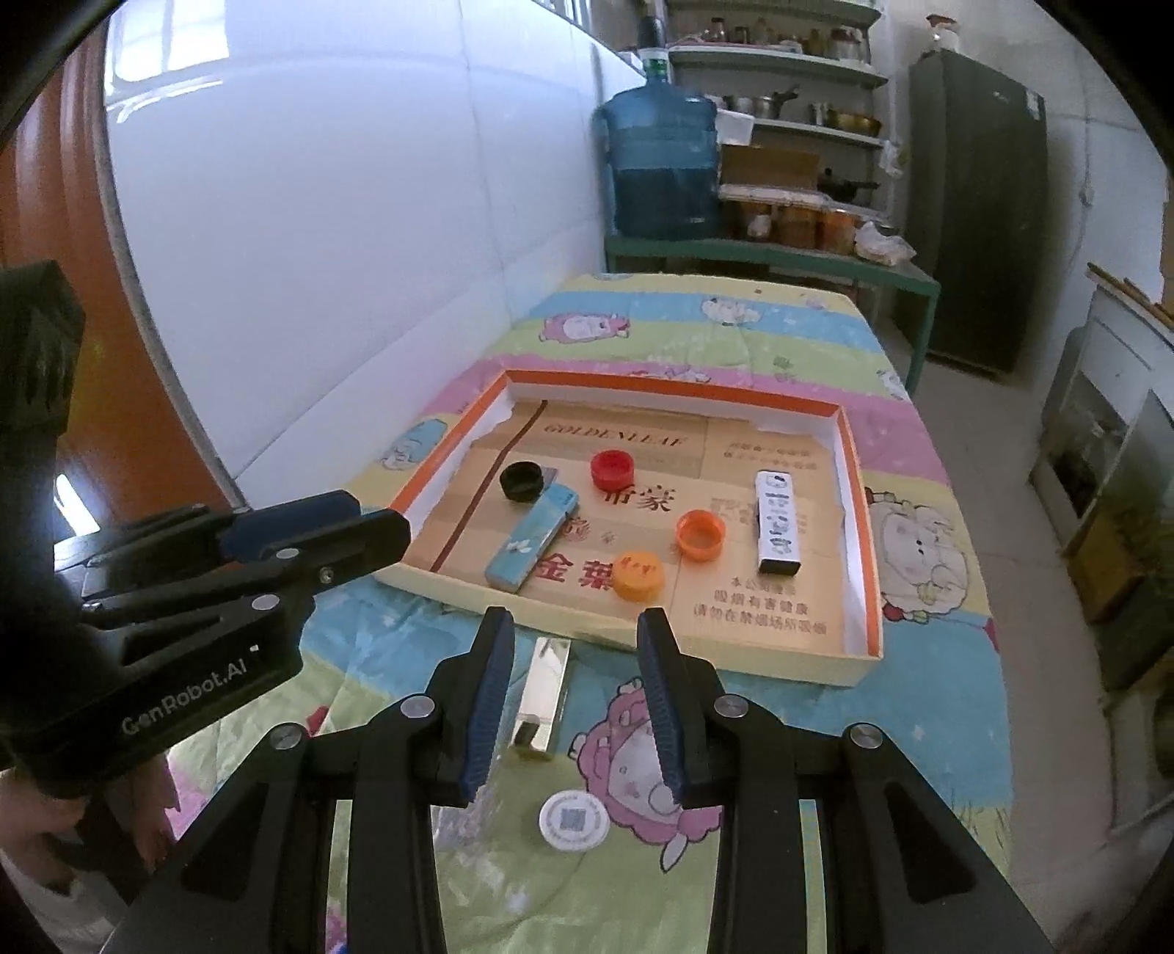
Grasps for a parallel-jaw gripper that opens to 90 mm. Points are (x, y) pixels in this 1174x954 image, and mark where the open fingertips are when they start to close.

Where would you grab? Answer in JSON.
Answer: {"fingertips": [[739, 522], [806, 529]]}

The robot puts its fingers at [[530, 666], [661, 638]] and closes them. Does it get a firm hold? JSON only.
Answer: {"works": false, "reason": "blocked"}

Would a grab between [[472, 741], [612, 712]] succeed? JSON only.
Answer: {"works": true}

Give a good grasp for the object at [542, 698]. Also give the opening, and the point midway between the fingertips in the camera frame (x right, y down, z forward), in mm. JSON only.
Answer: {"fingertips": [[507, 695], [588, 707]], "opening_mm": 41, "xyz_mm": [-16, 98, 207]}

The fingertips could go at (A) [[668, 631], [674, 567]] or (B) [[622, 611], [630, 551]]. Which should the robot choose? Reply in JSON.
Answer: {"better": "B", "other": "slips"}

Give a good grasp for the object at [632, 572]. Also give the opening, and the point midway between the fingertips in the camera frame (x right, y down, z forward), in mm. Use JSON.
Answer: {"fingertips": [[594, 580], [682, 580]], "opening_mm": 51, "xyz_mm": [34, 45, 256]}

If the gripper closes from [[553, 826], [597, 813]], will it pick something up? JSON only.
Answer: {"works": false, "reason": "too_narrow"}

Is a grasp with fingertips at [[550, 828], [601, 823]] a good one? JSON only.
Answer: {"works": false, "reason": "too_narrow"}

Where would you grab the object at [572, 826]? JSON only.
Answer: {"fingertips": [[536, 859], [614, 782]]}

